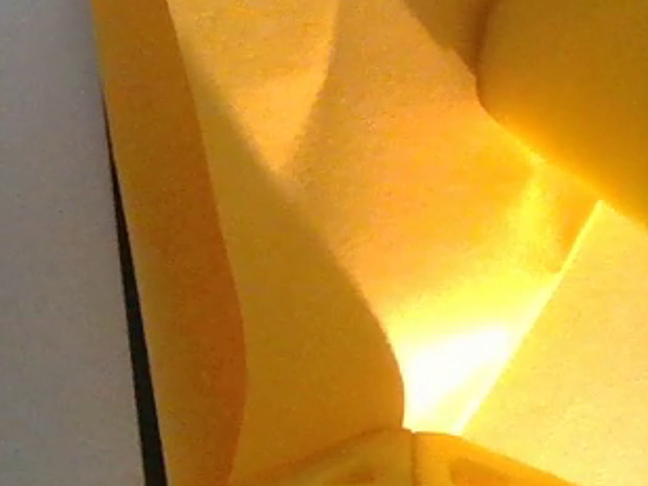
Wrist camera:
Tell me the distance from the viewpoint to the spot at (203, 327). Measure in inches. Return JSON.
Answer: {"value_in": 3.3}
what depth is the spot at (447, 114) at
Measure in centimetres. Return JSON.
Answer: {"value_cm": 8.7}
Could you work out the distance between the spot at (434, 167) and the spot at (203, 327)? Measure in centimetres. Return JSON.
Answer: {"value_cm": 2.9}
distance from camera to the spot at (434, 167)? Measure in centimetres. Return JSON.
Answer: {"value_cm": 8.8}
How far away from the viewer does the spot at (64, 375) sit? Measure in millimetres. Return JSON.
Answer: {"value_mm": 81}
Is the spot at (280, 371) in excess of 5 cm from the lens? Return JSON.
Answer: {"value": true}
